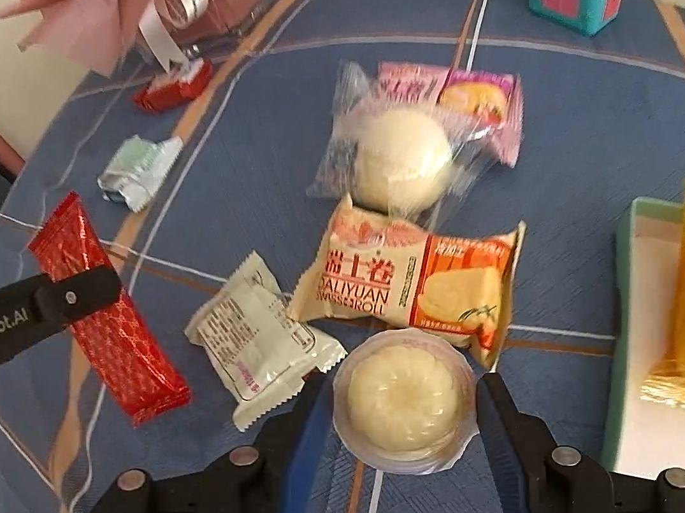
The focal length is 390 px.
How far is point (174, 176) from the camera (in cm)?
26.7
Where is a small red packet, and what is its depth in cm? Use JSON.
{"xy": [125, 354], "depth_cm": 15.1}
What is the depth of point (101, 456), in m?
0.18
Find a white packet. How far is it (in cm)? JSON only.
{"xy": [263, 354], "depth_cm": 17.9}
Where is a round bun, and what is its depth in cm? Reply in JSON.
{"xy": [404, 153], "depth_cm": 18.1}
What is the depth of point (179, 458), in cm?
17.9
